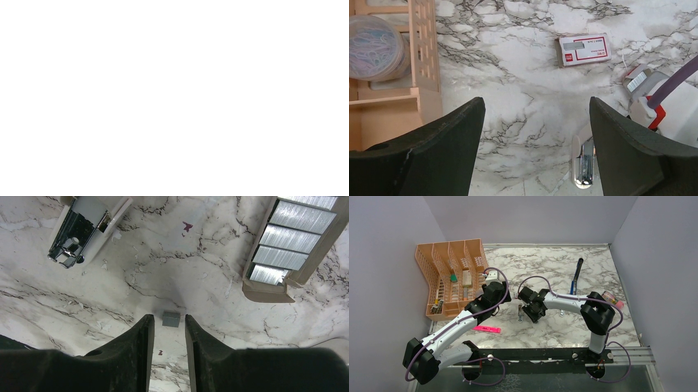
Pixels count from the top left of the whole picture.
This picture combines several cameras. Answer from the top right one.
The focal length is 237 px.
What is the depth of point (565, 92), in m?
0.309
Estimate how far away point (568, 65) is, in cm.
30.0
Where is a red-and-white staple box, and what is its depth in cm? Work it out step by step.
Location: (583, 49)
Endpoints: (556, 52), (608, 45)
Apparent size = sqrt((608 - 556)^2 + (52 - 45)^2) = 52 px
Physical size: about 7.0 cm
Distance from the camera = focal length * physical size / apparent size = 237 * 7.0 / 52 = 31.9 cm
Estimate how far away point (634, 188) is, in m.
0.074
